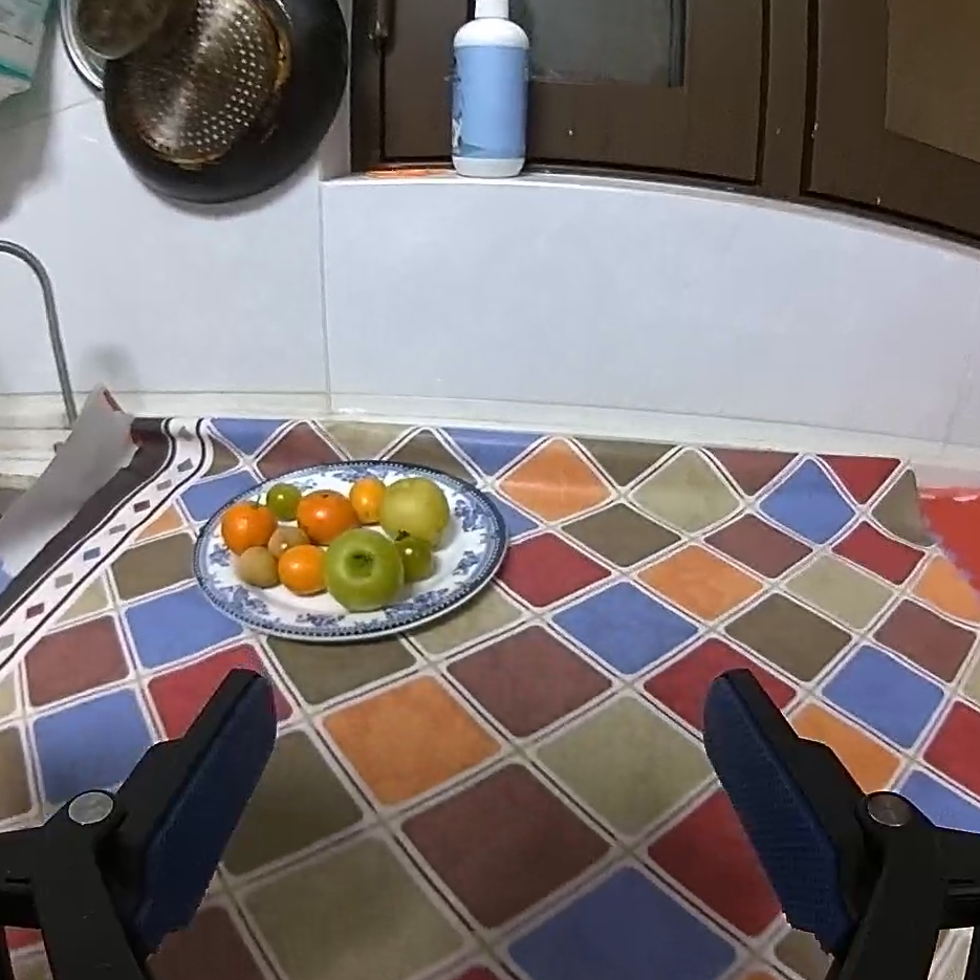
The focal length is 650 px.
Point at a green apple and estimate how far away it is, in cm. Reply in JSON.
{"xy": [361, 566], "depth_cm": 36.9}
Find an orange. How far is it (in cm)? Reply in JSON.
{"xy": [325, 514], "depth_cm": 43.7}
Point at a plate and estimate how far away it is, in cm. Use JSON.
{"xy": [471, 547], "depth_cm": 43.9}
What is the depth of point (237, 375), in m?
0.555
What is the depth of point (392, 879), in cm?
23.4
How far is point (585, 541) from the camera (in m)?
0.470
